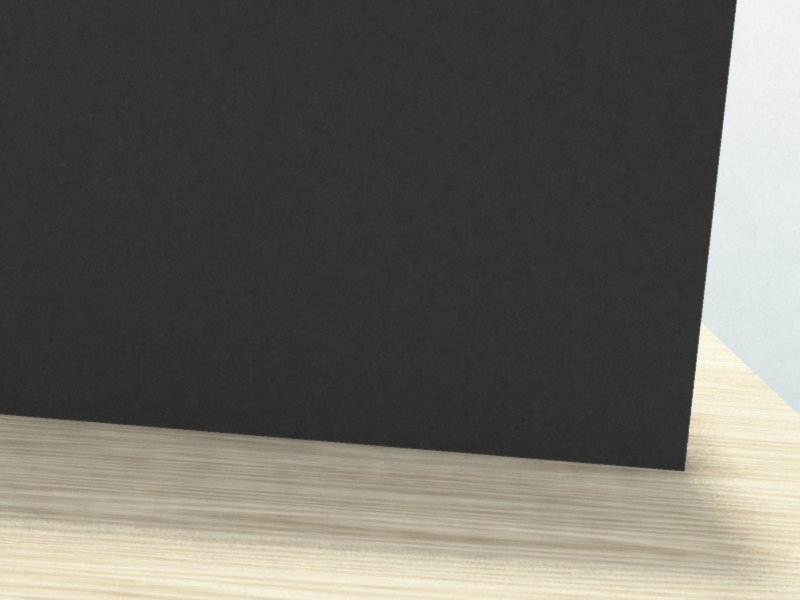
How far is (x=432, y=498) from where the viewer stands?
2.030 feet

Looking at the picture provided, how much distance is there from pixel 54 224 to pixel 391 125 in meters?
0.12

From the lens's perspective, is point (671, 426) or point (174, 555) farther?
point (671, 426)

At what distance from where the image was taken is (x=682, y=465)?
26.96 inches

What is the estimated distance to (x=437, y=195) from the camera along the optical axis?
26.36 inches

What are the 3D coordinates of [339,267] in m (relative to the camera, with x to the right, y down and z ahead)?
(-0.021, -0.011, 0.673)

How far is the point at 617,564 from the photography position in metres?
0.56

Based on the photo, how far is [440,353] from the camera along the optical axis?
2.225 ft

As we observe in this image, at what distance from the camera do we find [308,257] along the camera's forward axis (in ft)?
2.21

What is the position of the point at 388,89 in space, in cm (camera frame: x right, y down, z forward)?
(-0.4, -7.2, 66.4)

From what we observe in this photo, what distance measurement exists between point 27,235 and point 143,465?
9.8 cm

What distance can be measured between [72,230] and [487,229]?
14.3 cm

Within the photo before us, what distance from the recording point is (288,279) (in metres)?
0.67

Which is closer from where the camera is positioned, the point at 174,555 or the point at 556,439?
the point at 174,555

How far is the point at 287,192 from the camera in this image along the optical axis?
66.9cm

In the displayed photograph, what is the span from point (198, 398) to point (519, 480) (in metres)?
0.12

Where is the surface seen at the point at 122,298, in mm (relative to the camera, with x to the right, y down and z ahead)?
(-96, -1, 675)

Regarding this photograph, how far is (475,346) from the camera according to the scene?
0.68 m

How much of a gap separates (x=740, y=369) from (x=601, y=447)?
228 mm

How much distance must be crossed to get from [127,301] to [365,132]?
10.1 centimetres

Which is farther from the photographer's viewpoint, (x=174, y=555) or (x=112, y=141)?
(x=112, y=141)
